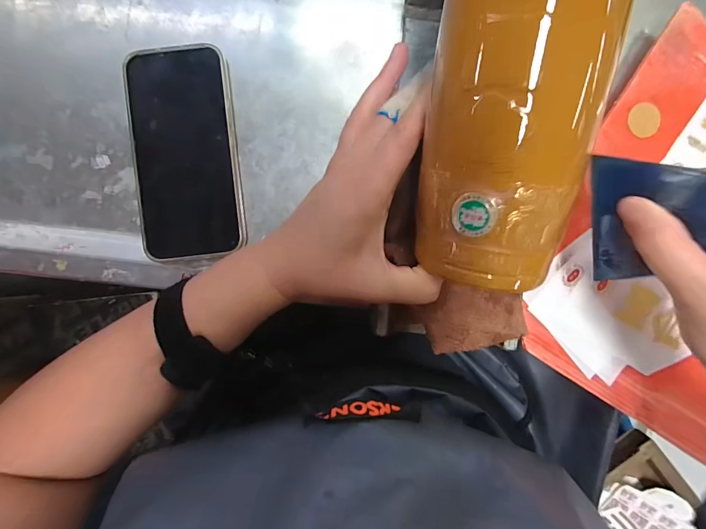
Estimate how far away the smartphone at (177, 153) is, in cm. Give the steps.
Opposite edges: (172, 46), (197, 257)
True span across the line of sight ≈ 15.9 cm
Span in pixels = √((197 − 172)² + (257 − 46)²) = 212 px
Focal length ≈ 360 px
Depth = focal length × true span / span in pixels = 360 × 15.9 / 212 = 27.0 cm
